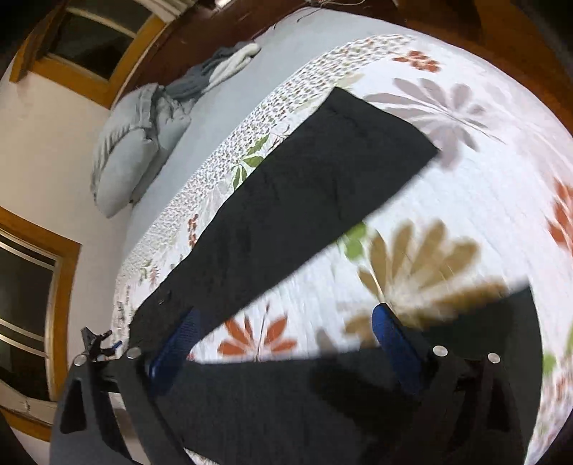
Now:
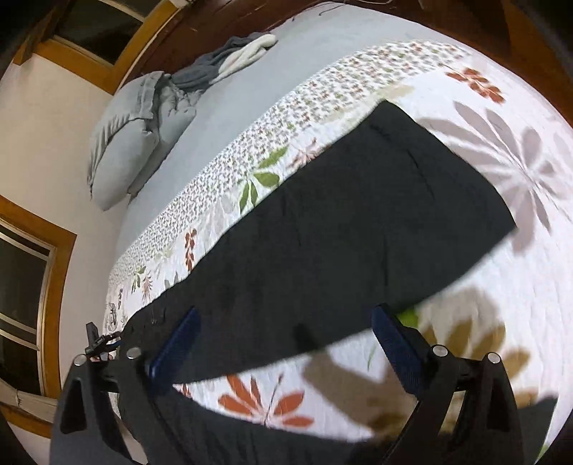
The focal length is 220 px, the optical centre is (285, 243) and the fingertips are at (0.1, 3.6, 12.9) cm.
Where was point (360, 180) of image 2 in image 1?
[318, 146]
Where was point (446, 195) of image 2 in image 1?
[380, 143]
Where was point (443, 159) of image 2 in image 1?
[379, 120]
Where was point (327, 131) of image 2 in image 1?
[297, 118]
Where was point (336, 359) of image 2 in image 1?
[309, 276]
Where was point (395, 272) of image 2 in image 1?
[345, 200]
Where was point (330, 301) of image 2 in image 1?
[301, 233]
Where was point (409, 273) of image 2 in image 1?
[355, 198]
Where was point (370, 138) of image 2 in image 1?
[325, 116]
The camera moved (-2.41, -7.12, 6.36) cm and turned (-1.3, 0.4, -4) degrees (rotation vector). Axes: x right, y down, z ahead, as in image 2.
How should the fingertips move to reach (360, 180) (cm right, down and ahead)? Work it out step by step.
Same point in image 1: (318, 146)
Lens distortion: too large to triangulate
Estimated depth ≈ 20.9 cm
Right of the camera ≈ 7.7 cm
Down from the camera ≈ -6.5 cm
From the fingertips = (right, down, depth) − fingertips = (7.7, -6.5, 20.9) − (0.1, 3.6, 12.9) = (7.6, -10.1, 8.0) cm
Would the fingertips close on that exact spot? no
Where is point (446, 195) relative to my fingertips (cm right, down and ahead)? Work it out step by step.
Same point in image 1: (380, 143)
Lens distortion: too large to triangulate
Estimated depth ≈ 14.9 cm
Right of the camera ≈ 13.9 cm
Down from the camera ≈ -4.2 cm
From the fingertips = (right, down, depth) − fingertips = (13.9, -4.2, 14.9) − (0.1, 3.6, 12.9) = (13.8, -7.8, 2.0) cm
Would the fingertips close on that exact spot? no
